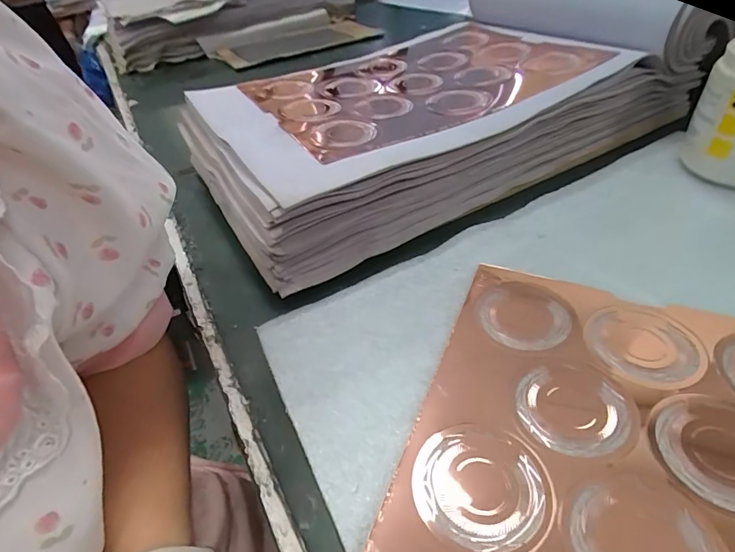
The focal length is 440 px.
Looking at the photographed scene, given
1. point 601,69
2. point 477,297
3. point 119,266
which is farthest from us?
point 601,69

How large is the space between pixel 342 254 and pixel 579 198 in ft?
0.67

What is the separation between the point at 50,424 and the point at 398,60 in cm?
44.2

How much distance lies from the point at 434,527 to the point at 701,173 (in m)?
0.37

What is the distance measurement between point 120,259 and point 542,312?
238 mm

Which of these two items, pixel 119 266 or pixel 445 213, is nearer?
pixel 119 266

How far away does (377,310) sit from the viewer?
0.29 meters

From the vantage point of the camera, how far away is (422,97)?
15.69 inches

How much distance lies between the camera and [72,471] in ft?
0.55

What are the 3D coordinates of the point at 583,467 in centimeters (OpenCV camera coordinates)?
(10.1, 8.9, 20.3)

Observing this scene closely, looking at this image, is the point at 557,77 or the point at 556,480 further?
the point at 557,77

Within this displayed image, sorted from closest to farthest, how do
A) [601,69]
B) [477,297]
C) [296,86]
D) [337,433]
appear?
[337,433] → [477,297] → [601,69] → [296,86]

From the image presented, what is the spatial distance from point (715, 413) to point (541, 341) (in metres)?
0.09

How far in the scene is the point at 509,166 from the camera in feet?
1.18

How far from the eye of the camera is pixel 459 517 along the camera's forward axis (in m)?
0.19

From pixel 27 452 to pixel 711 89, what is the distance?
1.591ft

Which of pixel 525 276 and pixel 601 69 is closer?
pixel 525 276

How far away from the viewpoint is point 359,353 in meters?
0.26

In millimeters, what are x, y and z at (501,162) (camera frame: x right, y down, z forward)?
(109, -92, 354)

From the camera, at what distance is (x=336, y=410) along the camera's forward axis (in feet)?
0.78

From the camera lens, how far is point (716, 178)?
36.0 centimetres

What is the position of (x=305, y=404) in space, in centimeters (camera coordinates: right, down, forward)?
(-3.4, 7.1, 24.3)

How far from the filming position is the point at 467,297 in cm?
29.1
